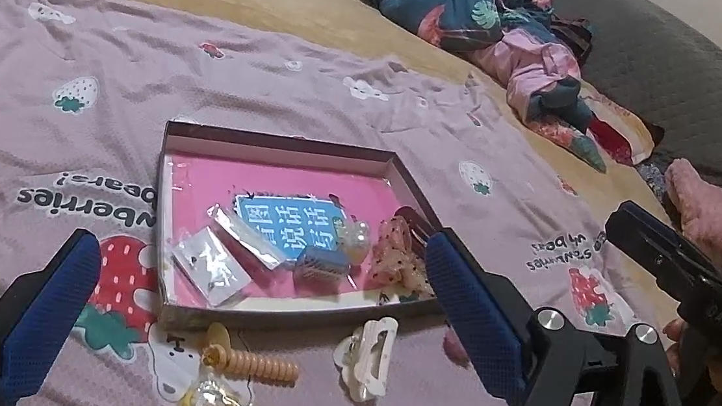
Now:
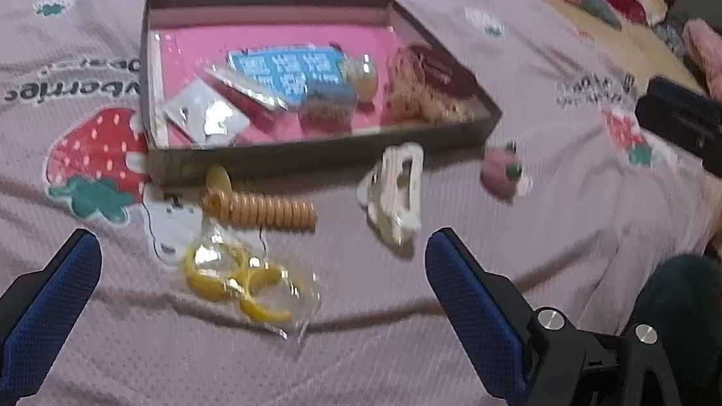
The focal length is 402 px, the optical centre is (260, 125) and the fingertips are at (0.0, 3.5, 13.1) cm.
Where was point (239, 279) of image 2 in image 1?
out of view
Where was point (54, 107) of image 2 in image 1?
[67, 222]
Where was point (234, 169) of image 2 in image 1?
[232, 324]
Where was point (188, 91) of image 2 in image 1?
[196, 238]
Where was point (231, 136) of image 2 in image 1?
[232, 290]
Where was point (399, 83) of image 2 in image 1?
[388, 253]
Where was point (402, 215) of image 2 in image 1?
[371, 383]
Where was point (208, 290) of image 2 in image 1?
out of view
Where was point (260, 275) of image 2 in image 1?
out of view
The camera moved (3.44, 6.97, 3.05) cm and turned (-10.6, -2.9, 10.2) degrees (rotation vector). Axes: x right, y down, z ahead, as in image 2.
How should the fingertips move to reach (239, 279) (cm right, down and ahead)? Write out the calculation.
In image 1: out of view, so can't triangulate
Estimated depth ≈ 21.2 cm
Right of the camera ≈ -1.2 cm
Down from the camera ≈ 8.6 cm
From the fingertips = (right, down, depth) - fingertips = (-1.2, 8.6, 21.2) - (0.0, 3.5, 13.1) = (-1.2, 5.1, 8.1) cm
Would closing now pinch that exact spot? no
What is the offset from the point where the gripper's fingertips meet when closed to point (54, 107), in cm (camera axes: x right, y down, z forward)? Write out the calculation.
In image 1: (67, 222)
Lens distortion: too large to triangulate
Estimated depth ≈ 31.4 cm
Right of the camera ≈ -17.8 cm
Down from the camera ≈ -1.5 cm
From the fingertips = (right, down, depth) - fingertips = (-17.8, -1.5, 31.4) - (0.0, 3.5, 13.1) = (-17.8, -5.0, 18.3) cm
Would closing now pinch that exact spot? no
